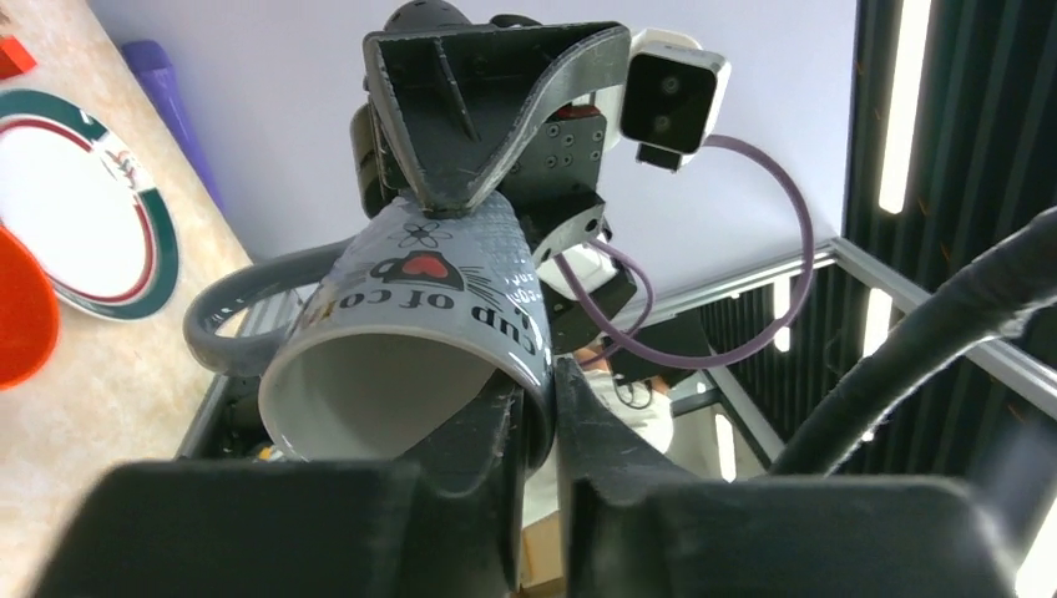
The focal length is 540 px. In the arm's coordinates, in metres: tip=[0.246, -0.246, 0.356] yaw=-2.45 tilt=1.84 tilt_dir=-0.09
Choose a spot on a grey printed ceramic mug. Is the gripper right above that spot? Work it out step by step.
Grey printed ceramic mug: at (424, 317)
Spot straight below the gripper: (415, 414)
Error right in the picture ≈ -0.024 m
Error up in the picture ≈ -0.040 m, after correcting for the viewing angle (in raw pixels, the point is above the landing spot)
Picture right, in the arm's axes = (cos(yaw), sin(yaw)) = (cos(-2.45), sin(-2.45)) = (-0.770, -0.638)
Picture up, in the arm's axes = (-sin(yaw), cos(yaw)) = (0.638, -0.770)
Move = error right × picture right + error up × picture up = -0.024 × (-0.770, -0.638) + (-0.040) × (0.638, -0.770) = (-0.007, 0.046) m
New position = tip + move = (0.246, -0.246) + (-0.007, 0.046) = (0.239, -0.200) m
Distance to move = √((-0.007)² + 0.046²) = 0.047 m
Lined up (within 0.02 m)? 0.047 ≥ 0.02, so no
